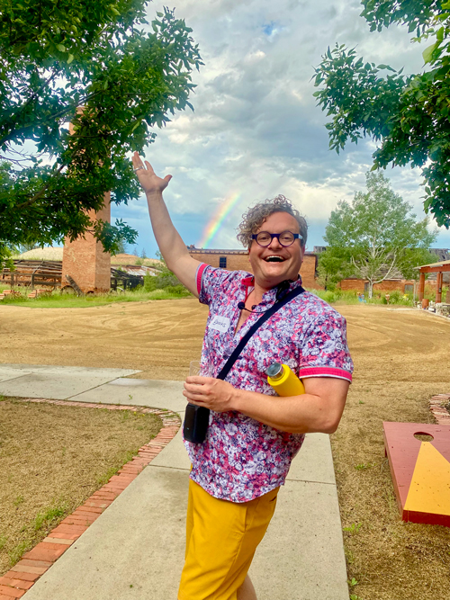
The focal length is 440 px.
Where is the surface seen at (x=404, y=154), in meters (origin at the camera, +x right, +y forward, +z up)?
(1.87, 4.55, 1.52)

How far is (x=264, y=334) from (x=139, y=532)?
2.15m

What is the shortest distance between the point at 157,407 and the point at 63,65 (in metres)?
4.15

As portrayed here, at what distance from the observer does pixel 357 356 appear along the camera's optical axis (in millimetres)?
11414

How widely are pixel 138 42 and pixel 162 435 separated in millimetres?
4526

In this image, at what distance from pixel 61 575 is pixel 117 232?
4575 millimetres

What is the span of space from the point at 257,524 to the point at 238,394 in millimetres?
559

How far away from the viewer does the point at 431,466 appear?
11.8 feet

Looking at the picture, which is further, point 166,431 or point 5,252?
point 5,252

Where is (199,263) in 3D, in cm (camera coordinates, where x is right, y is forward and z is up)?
(-12, 209, 18)

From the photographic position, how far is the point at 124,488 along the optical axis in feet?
11.8

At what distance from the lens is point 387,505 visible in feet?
11.9

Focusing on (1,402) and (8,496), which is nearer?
(8,496)

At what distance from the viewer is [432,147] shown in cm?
384

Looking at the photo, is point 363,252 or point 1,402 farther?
point 363,252

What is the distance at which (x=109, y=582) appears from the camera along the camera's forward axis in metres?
2.46

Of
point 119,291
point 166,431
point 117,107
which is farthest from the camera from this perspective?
point 119,291

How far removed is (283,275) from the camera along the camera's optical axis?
1650 millimetres

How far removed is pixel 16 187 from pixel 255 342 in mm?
4410

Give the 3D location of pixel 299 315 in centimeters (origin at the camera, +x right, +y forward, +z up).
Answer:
(26, 154, -5)

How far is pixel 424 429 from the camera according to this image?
173 inches

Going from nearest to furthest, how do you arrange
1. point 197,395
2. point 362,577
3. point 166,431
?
point 197,395
point 362,577
point 166,431

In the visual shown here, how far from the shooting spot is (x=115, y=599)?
2336mm
